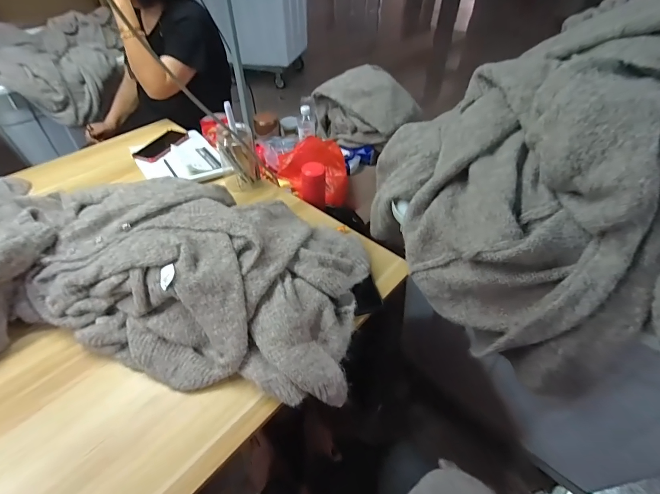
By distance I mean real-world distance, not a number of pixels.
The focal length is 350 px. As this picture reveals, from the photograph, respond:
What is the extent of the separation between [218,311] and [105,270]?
0.673 feet

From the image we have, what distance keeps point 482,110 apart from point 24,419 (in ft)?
2.994

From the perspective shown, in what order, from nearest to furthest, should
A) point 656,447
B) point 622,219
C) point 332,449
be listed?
point 622,219 → point 656,447 → point 332,449

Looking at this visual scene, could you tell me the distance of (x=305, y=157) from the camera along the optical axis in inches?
41.13

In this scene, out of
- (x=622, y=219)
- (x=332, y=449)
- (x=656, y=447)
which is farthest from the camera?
(x=332, y=449)

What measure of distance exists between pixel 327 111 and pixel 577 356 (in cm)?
107.6

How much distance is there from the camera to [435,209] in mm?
635

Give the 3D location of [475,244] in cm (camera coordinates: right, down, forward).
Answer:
(24.1, -0.4, 57.0)

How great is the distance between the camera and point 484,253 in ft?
1.784

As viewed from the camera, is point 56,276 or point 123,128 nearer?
point 56,276

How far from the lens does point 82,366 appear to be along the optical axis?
0.556 metres

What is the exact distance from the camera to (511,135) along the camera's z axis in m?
0.634

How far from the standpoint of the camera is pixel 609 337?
0.505 m

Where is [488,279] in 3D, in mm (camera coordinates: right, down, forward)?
(257, 52, 563)

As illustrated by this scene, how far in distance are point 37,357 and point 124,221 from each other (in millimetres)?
266

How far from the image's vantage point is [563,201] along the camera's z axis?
53.9 cm

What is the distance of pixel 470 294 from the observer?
23.92 inches

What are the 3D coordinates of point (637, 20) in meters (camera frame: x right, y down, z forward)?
(0.481, -0.354, 0.541)

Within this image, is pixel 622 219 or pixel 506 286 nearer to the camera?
pixel 622 219

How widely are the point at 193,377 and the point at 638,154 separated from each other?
69.5 cm

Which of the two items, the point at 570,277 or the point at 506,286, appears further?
the point at 506,286

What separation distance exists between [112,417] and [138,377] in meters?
0.061

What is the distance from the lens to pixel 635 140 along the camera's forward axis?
0.459m
